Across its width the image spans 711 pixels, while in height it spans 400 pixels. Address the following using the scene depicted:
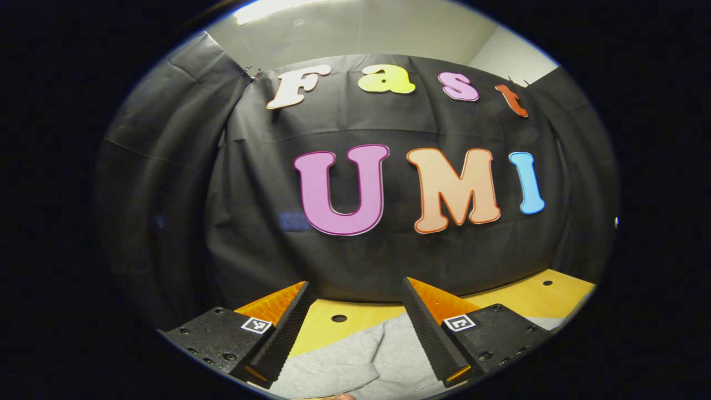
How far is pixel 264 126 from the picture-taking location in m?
0.64

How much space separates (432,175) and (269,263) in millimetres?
702

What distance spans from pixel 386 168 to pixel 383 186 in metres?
0.07

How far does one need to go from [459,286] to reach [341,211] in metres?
0.54

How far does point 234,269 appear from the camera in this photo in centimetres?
54.2

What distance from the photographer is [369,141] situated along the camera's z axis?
1.949 feet

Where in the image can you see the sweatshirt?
[355,366]

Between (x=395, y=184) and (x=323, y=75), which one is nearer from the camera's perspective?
(x=395, y=184)

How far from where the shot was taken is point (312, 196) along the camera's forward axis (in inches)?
23.39

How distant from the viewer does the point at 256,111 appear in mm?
654

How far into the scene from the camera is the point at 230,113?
611 mm

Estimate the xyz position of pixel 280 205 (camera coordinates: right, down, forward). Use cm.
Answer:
(-27.1, 1.4, 60.3)

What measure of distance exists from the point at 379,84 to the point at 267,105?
53.8 centimetres

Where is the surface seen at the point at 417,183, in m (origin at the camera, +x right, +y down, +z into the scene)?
(0.211, -0.072, 0.567)

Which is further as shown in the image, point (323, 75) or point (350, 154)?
point (323, 75)

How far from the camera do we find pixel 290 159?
0.61 meters

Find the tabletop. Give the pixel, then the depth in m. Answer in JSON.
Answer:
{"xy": [338, 319], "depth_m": 0.481}

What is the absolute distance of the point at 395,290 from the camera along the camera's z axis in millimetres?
563
